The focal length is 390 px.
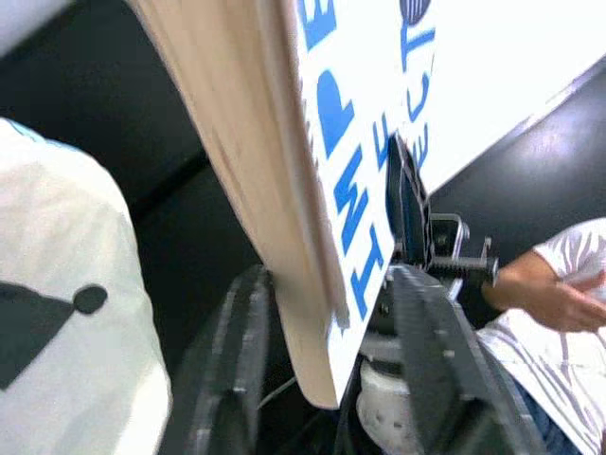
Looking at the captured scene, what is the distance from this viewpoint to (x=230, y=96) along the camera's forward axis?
7.5cm

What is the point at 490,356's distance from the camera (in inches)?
2.89

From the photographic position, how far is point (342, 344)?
0.421 feet

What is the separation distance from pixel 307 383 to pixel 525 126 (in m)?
0.996

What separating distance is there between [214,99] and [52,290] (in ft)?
0.719

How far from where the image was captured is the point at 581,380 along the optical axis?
29.55 inches

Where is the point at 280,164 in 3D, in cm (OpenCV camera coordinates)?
(-0.5, -1.3, 8.2)

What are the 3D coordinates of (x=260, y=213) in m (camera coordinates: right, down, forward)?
(-0.011, -0.003, 0.091)

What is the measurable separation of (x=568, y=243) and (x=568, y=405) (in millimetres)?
321

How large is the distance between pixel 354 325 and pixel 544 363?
0.818 meters

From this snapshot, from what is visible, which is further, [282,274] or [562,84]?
[562,84]

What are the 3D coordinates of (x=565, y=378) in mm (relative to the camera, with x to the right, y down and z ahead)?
(512, 301, 753)

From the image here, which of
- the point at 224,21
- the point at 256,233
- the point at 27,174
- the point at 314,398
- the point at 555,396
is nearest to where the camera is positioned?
the point at 224,21

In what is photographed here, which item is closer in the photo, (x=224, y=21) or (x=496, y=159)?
(x=224, y=21)

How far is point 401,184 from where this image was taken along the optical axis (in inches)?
7.23

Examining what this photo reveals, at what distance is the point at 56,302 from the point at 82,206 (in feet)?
0.297

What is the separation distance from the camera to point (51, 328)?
0.218 m

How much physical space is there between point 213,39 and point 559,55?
1.173 meters

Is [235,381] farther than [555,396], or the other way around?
[555,396]

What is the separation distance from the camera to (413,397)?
83mm

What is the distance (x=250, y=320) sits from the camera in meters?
0.080

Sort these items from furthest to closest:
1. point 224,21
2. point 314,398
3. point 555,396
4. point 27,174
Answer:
point 555,396
point 27,174
point 314,398
point 224,21

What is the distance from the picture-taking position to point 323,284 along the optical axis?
0.339 feet
